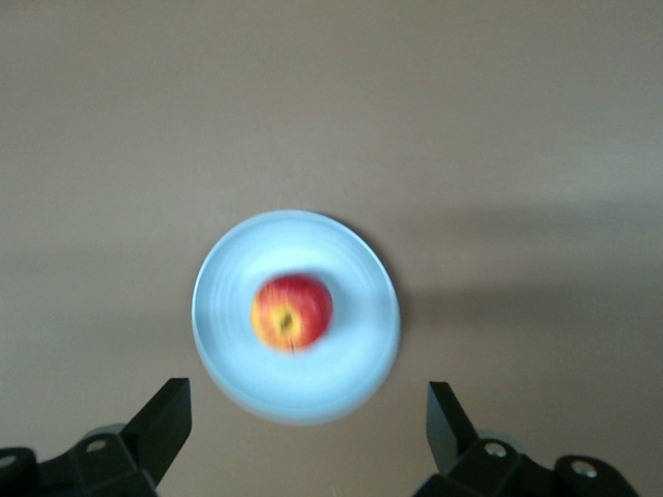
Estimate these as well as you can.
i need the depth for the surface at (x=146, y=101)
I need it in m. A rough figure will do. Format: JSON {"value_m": 0.41}
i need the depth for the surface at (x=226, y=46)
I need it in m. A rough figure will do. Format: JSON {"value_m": 0.39}
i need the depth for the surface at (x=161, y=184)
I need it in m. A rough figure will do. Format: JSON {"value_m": 0.41}
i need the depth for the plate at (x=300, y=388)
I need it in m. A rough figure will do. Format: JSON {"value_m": 0.40}
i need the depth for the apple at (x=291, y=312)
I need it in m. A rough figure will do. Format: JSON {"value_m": 0.34}
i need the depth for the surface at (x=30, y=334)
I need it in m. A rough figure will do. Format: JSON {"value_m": 0.45}
